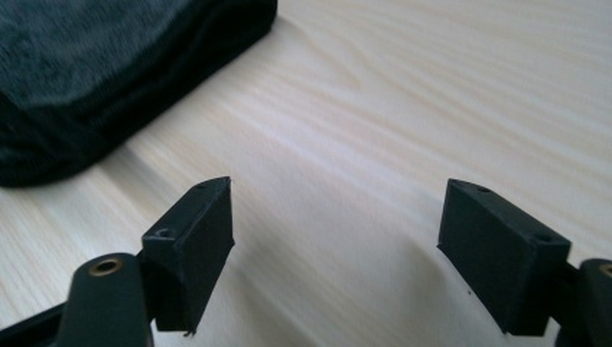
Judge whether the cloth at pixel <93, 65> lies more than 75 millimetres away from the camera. yes
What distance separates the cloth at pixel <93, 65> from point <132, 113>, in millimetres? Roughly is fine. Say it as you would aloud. twenty-seven millimetres
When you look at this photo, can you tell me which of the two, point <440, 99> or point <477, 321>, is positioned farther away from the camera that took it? point <440, 99>
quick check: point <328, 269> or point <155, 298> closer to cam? point <155, 298>
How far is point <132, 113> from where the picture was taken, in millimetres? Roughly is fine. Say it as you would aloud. one hundred thirty-six millimetres
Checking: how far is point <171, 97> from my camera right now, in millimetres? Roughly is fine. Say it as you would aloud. one hundred forty-seven millimetres
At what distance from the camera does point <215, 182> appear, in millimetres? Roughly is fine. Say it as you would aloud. eighty-seven millimetres
